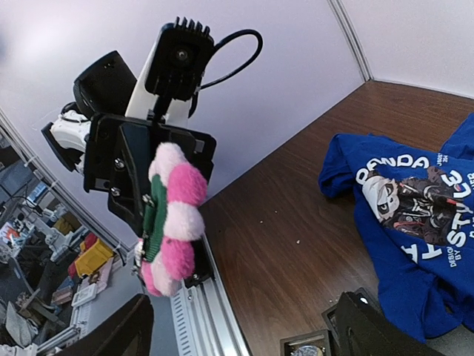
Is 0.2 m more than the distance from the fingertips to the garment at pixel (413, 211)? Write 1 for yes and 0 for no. 0
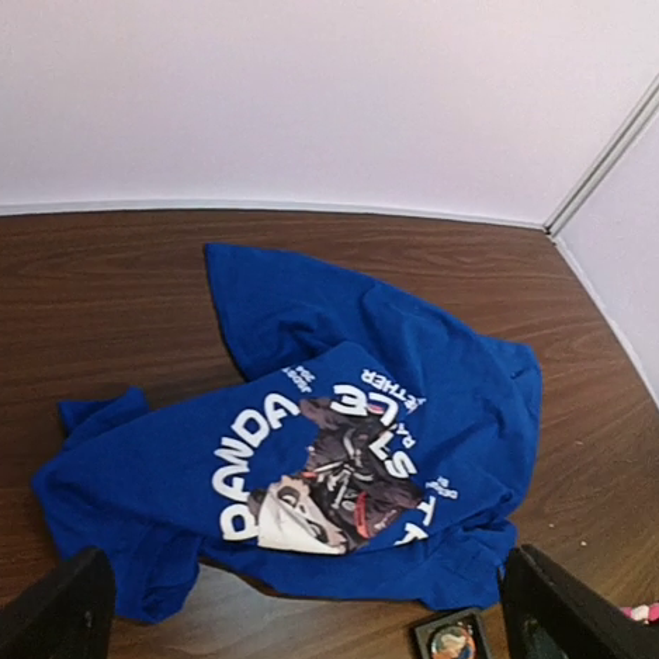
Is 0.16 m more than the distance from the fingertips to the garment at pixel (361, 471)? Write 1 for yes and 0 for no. 0
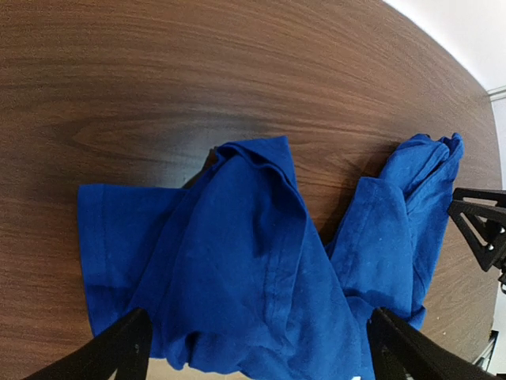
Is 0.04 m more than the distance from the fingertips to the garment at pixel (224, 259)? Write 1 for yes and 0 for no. 0
